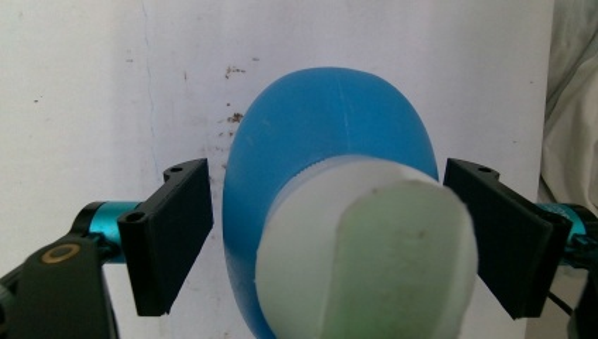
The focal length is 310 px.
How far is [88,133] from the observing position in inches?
8.60

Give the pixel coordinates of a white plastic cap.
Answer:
(367, 254)

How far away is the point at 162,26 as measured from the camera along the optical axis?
21.3cm

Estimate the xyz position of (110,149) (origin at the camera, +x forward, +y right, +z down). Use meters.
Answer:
(0.221, -0.137, -0.015)

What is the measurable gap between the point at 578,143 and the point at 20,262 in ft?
1.760

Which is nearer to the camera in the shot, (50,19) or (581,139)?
(50,19)

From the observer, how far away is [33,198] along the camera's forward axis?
221mm

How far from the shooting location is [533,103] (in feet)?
0.783

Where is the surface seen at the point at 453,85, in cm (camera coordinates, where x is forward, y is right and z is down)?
(23.2, 11.8, -6.4)

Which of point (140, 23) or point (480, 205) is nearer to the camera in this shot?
point (480, 205)

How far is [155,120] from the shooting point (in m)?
0.221

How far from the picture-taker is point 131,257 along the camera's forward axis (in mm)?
70

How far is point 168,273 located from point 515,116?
0.881ft

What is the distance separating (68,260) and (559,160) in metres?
0.457

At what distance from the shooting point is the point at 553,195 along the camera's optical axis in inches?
14.15

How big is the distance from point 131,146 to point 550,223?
0.777 ft

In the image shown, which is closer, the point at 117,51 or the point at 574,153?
the point at 117,51

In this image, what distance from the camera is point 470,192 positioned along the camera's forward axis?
0.295ft
